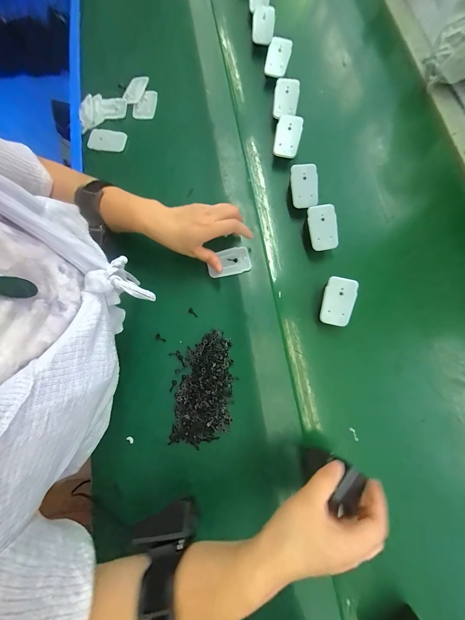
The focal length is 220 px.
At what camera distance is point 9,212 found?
0.18 meters

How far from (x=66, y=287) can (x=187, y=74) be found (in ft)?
2.09

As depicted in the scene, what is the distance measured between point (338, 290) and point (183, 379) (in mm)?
260

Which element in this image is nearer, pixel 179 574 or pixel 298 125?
pixel 179 574

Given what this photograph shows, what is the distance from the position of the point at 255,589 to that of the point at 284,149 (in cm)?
56.4

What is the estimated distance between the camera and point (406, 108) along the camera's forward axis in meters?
0.43

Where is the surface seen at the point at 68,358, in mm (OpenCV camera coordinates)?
(-136, 40, 187)

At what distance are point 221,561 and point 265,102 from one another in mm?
703

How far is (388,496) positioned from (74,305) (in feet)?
7.10

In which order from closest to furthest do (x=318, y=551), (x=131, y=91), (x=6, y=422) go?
(x=6, y=422) < (x=318, y=551) < (x=131, y=91)

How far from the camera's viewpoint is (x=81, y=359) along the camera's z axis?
0.650 ft

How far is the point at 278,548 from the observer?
198mm

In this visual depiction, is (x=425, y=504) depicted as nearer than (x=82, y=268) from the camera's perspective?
No

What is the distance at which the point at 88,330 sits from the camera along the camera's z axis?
0.20 metres

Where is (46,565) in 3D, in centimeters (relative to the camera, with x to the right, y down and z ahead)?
(-14.7, 20.2, 17.8)

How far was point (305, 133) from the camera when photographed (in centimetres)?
72.3

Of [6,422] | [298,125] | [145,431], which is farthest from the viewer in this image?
[298,125]

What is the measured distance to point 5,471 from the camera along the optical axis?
0.14 metres

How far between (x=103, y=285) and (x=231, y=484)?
294 mm

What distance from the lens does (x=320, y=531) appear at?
201 mm

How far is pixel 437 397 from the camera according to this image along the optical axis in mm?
335

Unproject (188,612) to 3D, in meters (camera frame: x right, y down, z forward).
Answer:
(-0.037, 0.253, 0.188)
